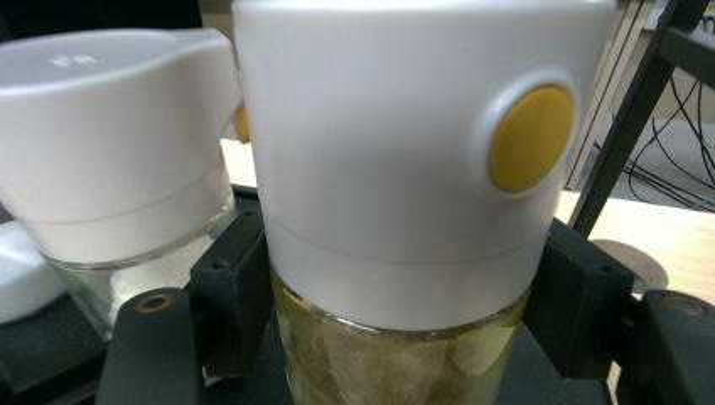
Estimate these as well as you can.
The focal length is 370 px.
### What's the distance from my viewpoint to pixel (653, 264), in millimeters?
236mm

### At what distance from the camera does pixel (233, 378) appear, in millimeters?
159mm

### Pixel (537, 232) is it farther from camera than pixel (607, 228)? True or false?
false

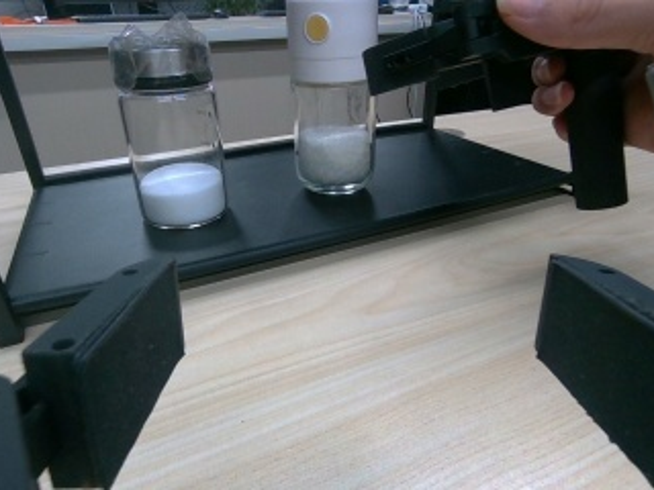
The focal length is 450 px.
### What's the distance from my viewpoint to pixel (575, 405), in millimeters?
165mm

### At what distance from the camera does pixel (213, 462) appear, in millimeters?
147mm

### Pixel (542, 152) is it farther from camera than pixel (236, 268)? True or false?
true

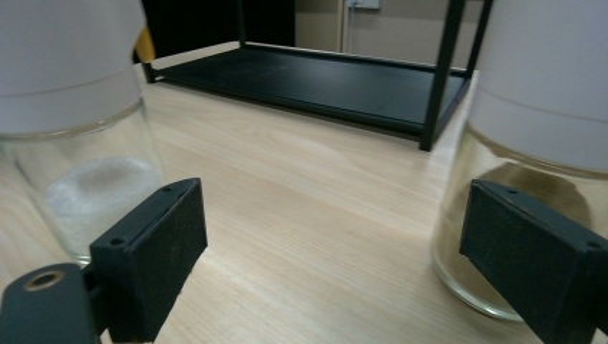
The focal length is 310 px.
### What's the distance from my viewpoint to pixel (400, 32), in millimeters?
1586mm

### At what distance from the camera does pixel (303, 244) appear, in millimeters?
178mm

### Pixel (542, 154) is it farther from camera than pixel (297, 108)? True or false?
false

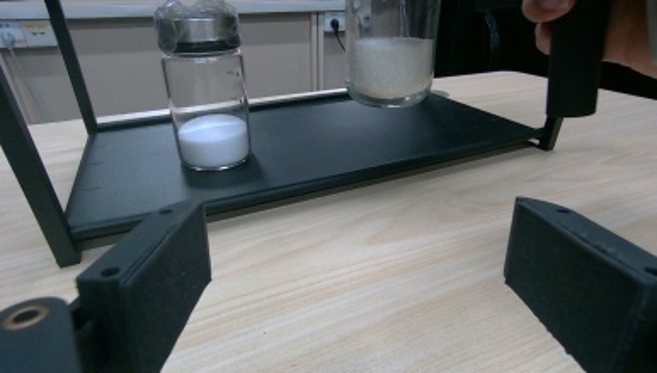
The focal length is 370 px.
### What's the distance from my viewpoint to pixel (31, 63), in millimeters?
1294mm

### At what distance from the camera does pixel (528, 162) appear, in millimeters?
319mm

### Pixel (84, 65) is it farther from camera than pixel (234, 239)? True or false?
true

